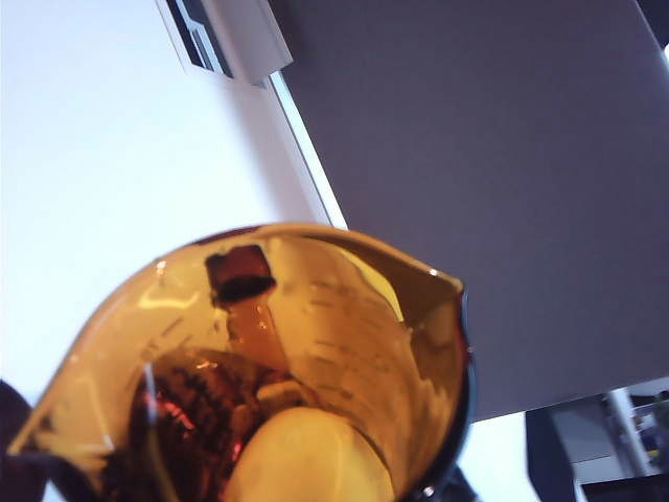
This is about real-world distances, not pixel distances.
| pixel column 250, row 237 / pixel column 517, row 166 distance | 38.3cm |
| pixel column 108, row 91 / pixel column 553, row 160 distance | 35.3cm |
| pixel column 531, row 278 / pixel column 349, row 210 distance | 19.1cm |
